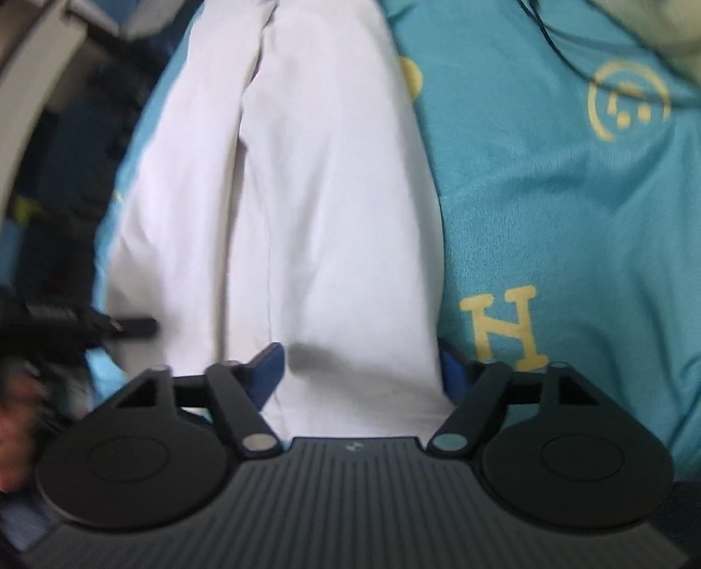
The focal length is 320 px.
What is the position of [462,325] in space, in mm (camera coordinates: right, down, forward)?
(58, 31, 164)

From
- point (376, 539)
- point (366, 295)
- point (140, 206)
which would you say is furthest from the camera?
point (140, 206)

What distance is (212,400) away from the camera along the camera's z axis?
71mm

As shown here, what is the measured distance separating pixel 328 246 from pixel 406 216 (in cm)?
4.3

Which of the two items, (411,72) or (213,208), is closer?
(411,72)

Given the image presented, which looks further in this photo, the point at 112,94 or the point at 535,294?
the point at 112,94

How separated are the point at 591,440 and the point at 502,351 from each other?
0.362ft

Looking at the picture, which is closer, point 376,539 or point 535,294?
point 376,539

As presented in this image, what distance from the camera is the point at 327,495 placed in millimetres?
43

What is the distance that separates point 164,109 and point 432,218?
337 mm

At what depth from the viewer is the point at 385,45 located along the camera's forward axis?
0.195 meters

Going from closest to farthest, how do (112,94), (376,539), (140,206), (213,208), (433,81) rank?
(376,539)
(433,81)
(213,208)
(140,206)
(112,94)

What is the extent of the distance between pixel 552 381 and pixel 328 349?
0.341 ft

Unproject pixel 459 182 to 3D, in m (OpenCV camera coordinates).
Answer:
(0.062, -0.050, 0.178)

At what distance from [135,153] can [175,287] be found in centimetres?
28.6

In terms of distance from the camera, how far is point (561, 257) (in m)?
0.149

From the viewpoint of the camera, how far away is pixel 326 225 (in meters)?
0.169

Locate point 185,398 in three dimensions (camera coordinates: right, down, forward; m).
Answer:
(-0.047, 0.037, 0.077)

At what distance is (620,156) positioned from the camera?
5.49 inches

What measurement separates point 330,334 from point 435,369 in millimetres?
53

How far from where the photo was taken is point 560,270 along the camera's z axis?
14.8cm

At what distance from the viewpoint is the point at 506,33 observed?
185 millimetres

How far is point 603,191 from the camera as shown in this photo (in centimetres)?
14.4
